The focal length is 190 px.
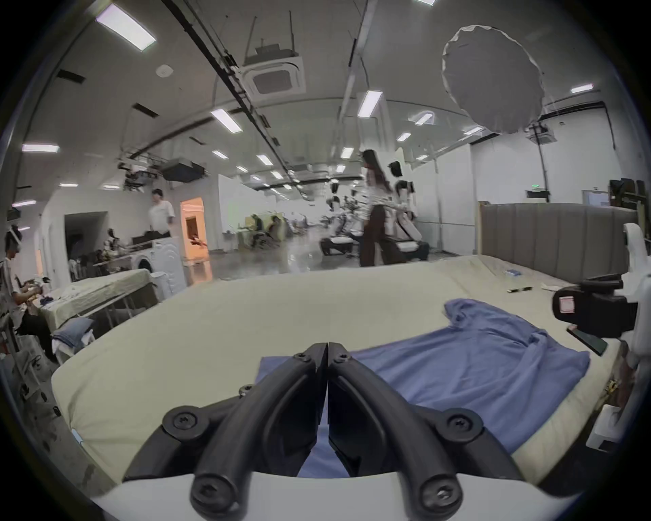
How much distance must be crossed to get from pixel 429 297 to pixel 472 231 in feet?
8.337

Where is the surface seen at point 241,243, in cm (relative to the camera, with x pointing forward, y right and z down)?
(692.3, -323.3, -65.3)

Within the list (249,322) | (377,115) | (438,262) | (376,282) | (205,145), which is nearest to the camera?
(249,322)

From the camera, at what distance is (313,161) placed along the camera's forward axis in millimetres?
7744

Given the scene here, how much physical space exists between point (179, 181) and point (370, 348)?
8.101 meters

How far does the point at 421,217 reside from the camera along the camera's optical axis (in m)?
3.854

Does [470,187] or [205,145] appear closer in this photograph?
[470,187]

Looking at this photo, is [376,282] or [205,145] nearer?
[376,282]

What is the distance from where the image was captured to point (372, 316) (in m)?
0.524

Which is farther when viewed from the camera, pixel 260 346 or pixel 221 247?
pixel 221 247

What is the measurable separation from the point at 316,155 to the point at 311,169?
67.3 centimetres

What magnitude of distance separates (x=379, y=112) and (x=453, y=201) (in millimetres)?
4787

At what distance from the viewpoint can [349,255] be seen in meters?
3.770

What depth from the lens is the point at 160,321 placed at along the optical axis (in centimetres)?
54.8

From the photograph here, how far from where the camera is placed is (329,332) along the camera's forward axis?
0.464 meters

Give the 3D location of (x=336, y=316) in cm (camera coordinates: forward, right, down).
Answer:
(54.9, 3.1, 16.4)

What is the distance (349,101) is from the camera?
5.302m

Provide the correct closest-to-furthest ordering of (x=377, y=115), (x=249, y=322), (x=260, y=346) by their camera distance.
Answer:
(x=260, y=346)
(x=249, y=322)
(x=377, y=115)

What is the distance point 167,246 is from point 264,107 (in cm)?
615.6

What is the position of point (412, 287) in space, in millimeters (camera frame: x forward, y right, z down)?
(702, 338, 105)

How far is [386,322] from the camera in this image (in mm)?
477

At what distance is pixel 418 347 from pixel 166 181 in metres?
8.766

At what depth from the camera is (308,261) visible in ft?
12.517
